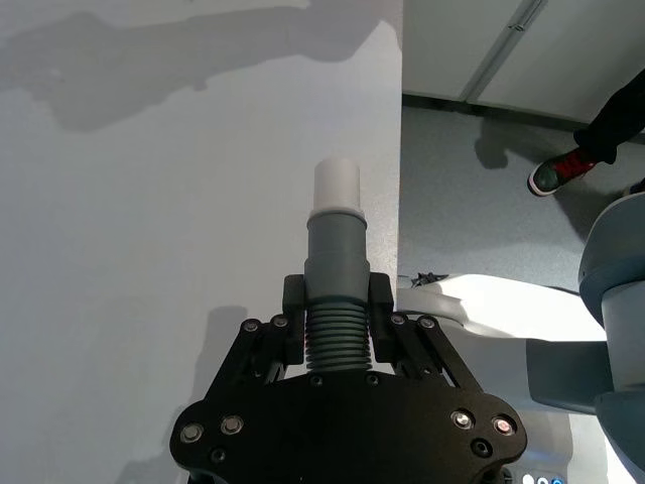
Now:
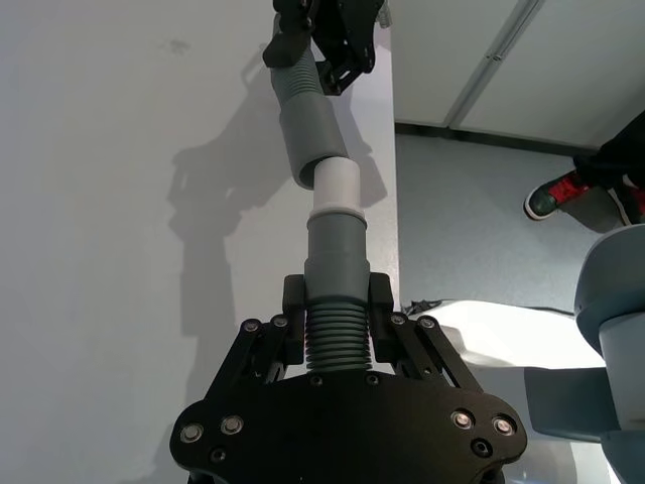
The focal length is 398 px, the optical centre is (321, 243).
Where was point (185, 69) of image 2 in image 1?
[194, 19]
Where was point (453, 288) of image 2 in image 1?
[460, 263]
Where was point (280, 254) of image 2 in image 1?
[282, 203]
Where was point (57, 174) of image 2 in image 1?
[67, 119]
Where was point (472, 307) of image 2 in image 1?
[478, 280]
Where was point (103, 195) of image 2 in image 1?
[111, 140]
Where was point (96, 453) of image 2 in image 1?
[102, 377]
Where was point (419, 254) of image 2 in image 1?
[428, 229]
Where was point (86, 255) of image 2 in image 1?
[94, 196]
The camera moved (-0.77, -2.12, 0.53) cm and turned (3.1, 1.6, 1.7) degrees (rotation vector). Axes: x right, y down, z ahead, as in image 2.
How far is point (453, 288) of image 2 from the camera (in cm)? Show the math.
In image 1: (460, 263)
Lens distortion: small
Corrected for the turn = (460, 263) rotated by (-3.1, -1.6, -1.7) degrees = (449, 280)
Parallax in y = 280 - 288 = -8 px, too small to triangulate
Depth by eye ~ 121.6 cm
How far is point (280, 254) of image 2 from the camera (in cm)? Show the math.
In image 1: (282, 203)
Lens distortion: small
Corrected for the turn = (282, 203) rotated by (-3.1, -1.6, -1.7) degrees = (270, 226)
Parallax in y = 226 - 254 = -28 px
Pixels from centre = 226 - 243 = -17 px
Depth = (focal length * move down - pixels from centre * move ahead) / parallax = (398 * (-2.12) - (-17) * 0.53) / (-28) = (-843.76 - (-9.01)) / (-28) = -834.75 / (-28) = 29.8 cm
